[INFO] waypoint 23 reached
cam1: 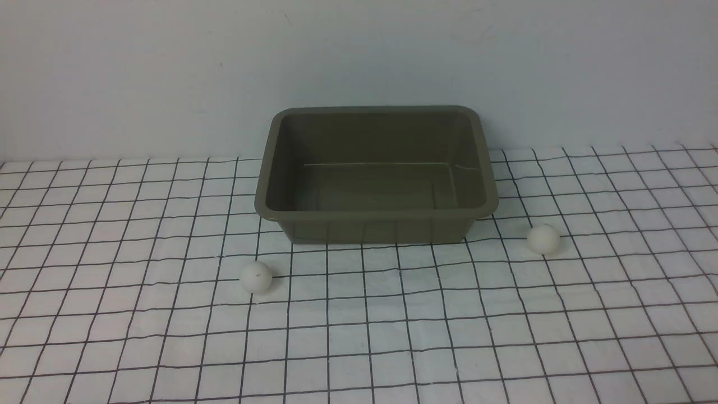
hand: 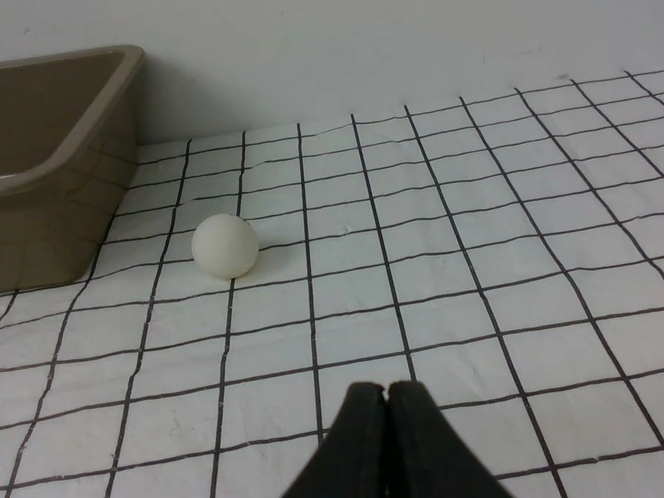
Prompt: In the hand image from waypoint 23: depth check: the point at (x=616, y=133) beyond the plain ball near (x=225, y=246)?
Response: yes

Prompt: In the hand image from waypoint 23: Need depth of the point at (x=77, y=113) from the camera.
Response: 56.9 cm

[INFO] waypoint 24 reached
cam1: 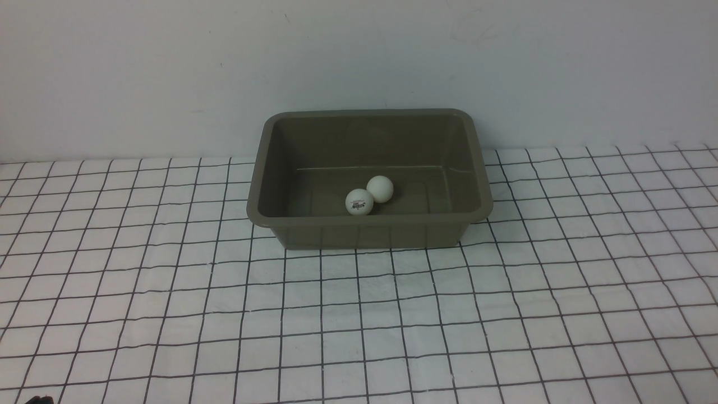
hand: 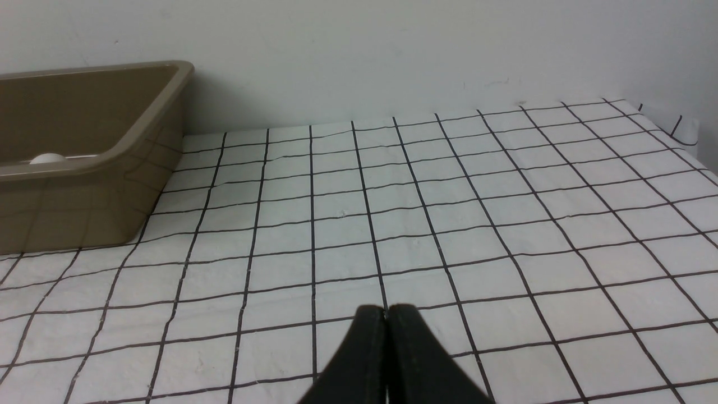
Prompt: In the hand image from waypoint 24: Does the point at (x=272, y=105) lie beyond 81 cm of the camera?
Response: no

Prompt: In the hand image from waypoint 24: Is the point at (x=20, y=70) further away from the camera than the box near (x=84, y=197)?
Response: yes

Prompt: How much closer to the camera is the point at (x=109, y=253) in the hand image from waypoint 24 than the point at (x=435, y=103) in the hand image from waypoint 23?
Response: 16.7 cm

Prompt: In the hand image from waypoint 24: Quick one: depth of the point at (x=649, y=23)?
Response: 54.9 cm

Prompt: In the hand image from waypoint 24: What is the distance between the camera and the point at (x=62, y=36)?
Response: 53.1 cm

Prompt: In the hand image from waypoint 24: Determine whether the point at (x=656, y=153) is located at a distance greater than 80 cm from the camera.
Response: no

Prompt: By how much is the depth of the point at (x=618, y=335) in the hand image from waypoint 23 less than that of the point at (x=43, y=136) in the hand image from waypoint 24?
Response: 23.5 cm

